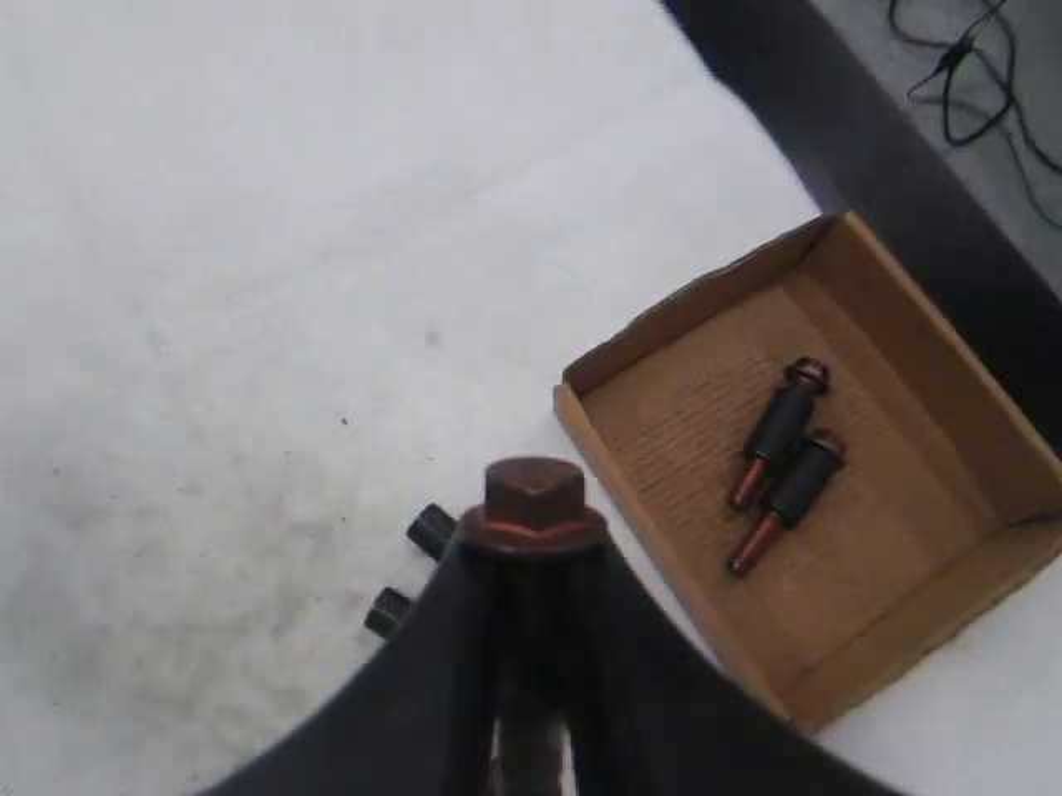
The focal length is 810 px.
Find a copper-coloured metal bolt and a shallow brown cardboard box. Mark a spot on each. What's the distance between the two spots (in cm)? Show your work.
Copper-coloured metal bolt: at (533, 513), depth ≈ 10.5 cm
Shallow brown cardboard box: at (938, 518), depth ≈ 35.8 cm
Difference across the image ≈ 18.4 cm
Depth difference = 35.8 − 10.5 = 25.3 cm
Total distance = √(difference across the image² + depth difference²) = √(18.4² + 25.3²) = 31.3 cm
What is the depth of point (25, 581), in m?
0.34
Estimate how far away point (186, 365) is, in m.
0.36
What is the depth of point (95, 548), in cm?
34.0
